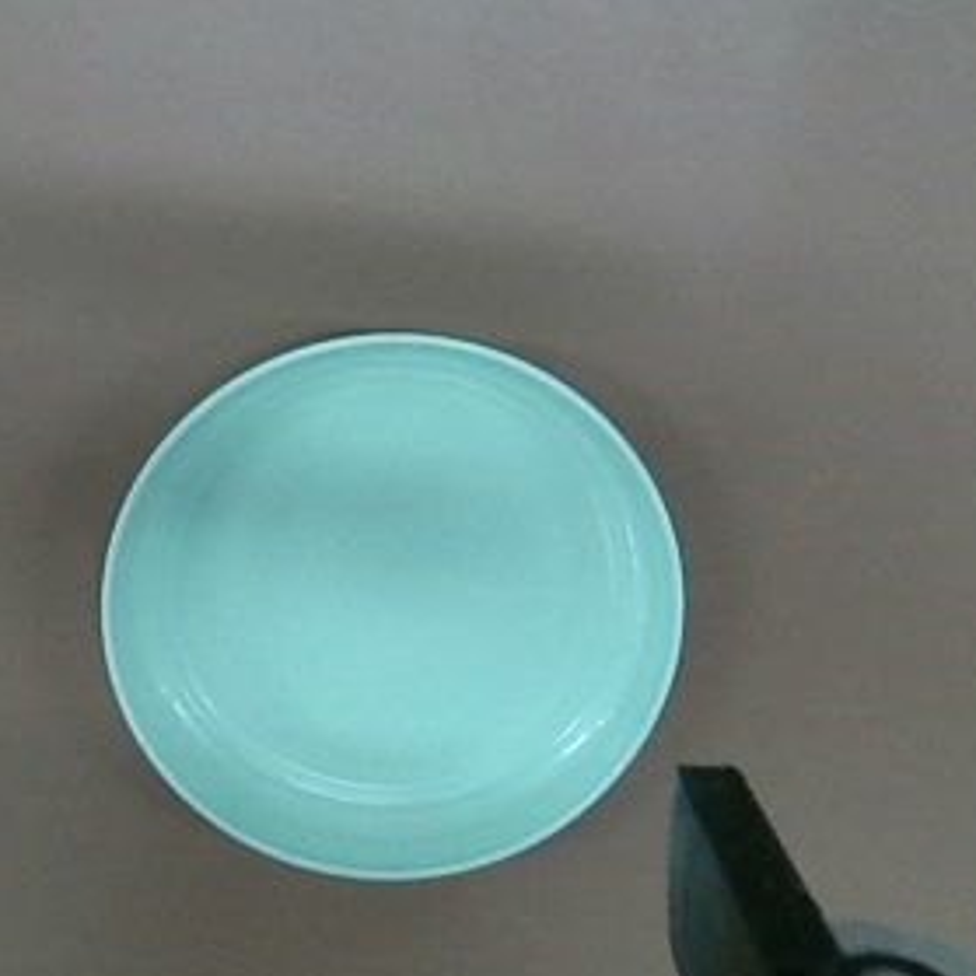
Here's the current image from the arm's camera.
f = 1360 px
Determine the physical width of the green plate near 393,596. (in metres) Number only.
0.196
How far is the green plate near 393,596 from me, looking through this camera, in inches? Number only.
19.0
